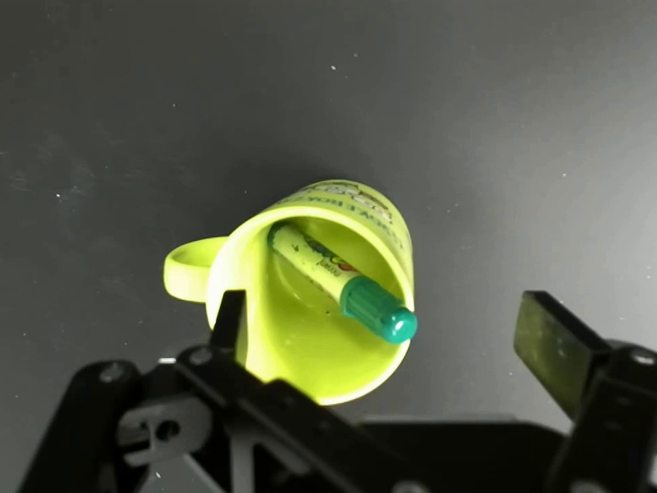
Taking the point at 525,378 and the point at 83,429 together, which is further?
the point at 525,378

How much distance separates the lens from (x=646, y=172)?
26.1 cm

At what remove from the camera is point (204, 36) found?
0.279m

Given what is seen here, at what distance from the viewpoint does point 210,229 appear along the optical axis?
30.7 centimetres

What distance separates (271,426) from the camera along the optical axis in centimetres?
8.5

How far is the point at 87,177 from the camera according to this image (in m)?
0.312

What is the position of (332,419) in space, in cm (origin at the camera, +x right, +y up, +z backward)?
(0.1, -3.0, -8.8)

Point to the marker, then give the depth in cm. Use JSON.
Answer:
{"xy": [323, 263], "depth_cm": 22.8}

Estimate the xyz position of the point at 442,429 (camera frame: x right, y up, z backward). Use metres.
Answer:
(0.021, -0.034, -0.096)

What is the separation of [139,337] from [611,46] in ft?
1.047

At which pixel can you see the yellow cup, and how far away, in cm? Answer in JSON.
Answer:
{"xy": [295, 349], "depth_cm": 25.1}

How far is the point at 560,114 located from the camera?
0.857 feet

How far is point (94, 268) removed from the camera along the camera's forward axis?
1.078ft

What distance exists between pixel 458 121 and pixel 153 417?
8.62 inches

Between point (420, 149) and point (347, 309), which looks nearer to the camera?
point (347, 309)

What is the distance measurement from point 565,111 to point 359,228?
13.9 cm

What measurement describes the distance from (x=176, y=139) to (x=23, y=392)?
23.7 cm

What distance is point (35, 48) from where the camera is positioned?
29.6 cm

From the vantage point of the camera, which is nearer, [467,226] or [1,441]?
[467,226]
